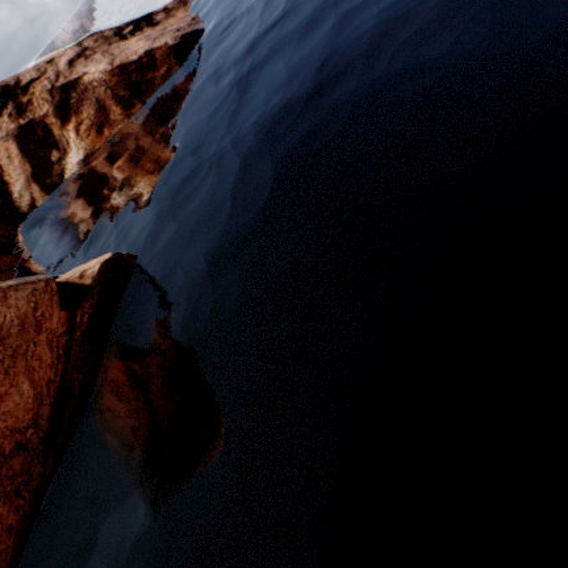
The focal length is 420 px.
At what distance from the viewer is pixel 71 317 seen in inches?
743

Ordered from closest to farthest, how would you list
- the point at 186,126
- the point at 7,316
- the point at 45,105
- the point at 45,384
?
1. the point at 7,316
2. the point at 45,384
3. the point at 186,126
4. the point at 45,105

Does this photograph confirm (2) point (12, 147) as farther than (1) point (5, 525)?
Yes

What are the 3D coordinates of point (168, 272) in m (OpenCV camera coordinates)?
(-5.63, -0.60, 21.21)

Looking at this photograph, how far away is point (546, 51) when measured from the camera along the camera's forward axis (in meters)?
12.5

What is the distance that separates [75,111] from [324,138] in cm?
3557

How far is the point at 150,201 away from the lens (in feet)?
90.6

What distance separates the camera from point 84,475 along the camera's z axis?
683 inches

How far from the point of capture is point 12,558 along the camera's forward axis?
17.1 m

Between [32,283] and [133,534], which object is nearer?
[133,534]

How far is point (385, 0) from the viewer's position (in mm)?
20865

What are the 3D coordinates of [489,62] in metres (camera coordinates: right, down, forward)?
(7.16, -7.70, 13.91)

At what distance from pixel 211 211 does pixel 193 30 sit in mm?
28825

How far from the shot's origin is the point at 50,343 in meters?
18.1

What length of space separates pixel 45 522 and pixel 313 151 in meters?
18.5

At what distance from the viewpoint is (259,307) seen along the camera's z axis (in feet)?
50.9

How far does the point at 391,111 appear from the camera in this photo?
1614 centimetres

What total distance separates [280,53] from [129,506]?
83.6 feet

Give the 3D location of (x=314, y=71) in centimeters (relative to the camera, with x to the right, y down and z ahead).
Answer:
(169, -1132, 2190)

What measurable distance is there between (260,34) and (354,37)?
472 inches

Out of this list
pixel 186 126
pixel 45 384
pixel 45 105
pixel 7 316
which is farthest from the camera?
pixel 45 105

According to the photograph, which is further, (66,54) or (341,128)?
(66,54)

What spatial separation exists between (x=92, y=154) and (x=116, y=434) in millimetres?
35785
